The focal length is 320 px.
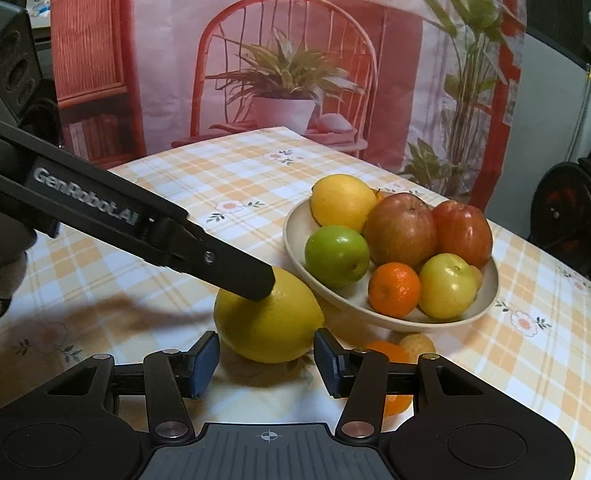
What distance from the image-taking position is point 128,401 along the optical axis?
141 mm

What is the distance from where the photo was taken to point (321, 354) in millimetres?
117

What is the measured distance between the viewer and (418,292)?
0.201m

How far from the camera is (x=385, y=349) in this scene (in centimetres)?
16.2

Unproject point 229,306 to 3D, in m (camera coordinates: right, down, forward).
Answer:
(-0.033, 0.034, 0.156)

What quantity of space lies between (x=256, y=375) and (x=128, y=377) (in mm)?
108

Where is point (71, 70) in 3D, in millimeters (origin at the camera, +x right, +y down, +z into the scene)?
(-474, -389, 487)

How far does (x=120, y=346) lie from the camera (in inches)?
6.94

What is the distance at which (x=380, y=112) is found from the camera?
2.352 feet

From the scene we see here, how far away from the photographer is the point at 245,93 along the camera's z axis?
25.00 inches

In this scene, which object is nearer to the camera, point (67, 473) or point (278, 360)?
point (67, 473)

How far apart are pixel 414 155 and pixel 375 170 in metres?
0.388

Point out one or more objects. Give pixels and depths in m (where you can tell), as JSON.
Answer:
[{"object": "lemon", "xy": [267, 323], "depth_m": 0.153}, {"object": "printed curtain", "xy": [280, 52], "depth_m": 0.593}, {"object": "plate", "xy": [295, 238]}]

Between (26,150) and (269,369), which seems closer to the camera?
(26,150)

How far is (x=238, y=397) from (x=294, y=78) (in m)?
0.650

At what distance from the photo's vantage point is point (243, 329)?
15.3 cm

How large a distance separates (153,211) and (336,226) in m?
0.162

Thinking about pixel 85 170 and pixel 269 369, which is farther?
pixel 269 369
